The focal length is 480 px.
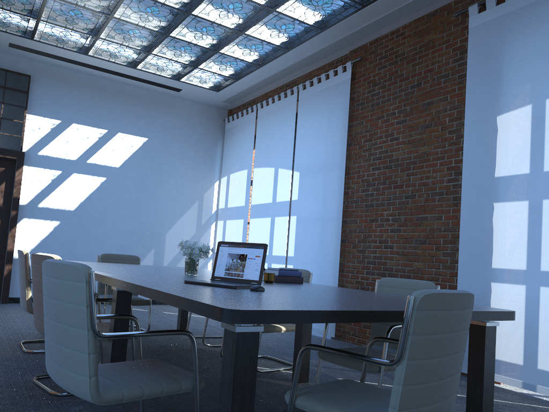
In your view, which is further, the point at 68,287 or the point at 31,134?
the point at 31,134

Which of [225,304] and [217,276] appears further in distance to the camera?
[217,276]

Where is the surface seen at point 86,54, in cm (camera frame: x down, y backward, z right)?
(-269, -753, -298)

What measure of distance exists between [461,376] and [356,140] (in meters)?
3.24

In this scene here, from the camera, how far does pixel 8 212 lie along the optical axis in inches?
302

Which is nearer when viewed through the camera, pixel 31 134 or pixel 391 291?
pixel 391 291

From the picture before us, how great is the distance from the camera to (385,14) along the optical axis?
5660mm

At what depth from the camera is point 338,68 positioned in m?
6.73

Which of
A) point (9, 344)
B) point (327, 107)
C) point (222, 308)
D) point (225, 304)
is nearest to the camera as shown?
point (222, 308)

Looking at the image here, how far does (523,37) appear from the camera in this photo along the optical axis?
446 cm

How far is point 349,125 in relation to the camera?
654 cm

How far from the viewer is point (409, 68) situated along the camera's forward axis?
5.73m

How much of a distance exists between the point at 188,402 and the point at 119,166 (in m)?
6.25

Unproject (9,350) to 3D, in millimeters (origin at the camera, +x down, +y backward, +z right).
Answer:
(1140, -4316, -2404)

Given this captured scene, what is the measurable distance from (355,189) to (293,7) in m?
2.38

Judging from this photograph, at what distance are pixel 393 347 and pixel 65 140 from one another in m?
6.82

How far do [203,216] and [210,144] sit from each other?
58.0 inches

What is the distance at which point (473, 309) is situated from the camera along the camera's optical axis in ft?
8.23

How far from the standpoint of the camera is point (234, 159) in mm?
9171

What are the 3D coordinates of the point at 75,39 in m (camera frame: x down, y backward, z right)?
(-2.74, -7.03, -2.94)

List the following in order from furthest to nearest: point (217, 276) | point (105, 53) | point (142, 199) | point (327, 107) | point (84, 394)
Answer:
point (142, 199), point (105, 53), point (327, 107), point (217, 276), point (84, 394)

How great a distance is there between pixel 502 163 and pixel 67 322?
160 inches

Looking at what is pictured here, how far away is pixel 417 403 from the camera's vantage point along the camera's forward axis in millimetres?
1835
